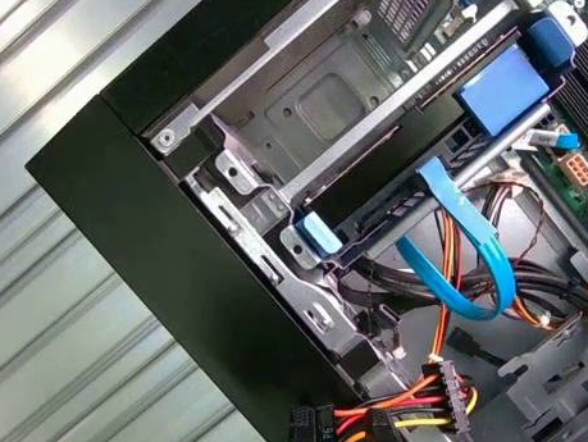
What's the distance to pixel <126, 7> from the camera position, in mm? 339 millimeters
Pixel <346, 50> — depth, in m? 0.330 meters
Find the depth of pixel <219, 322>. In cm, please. 17.0 centimeters
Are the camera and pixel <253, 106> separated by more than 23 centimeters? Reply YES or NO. YES
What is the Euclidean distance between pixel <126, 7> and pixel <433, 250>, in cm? 25.9 centimeters
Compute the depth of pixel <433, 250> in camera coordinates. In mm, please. 335 millimeters
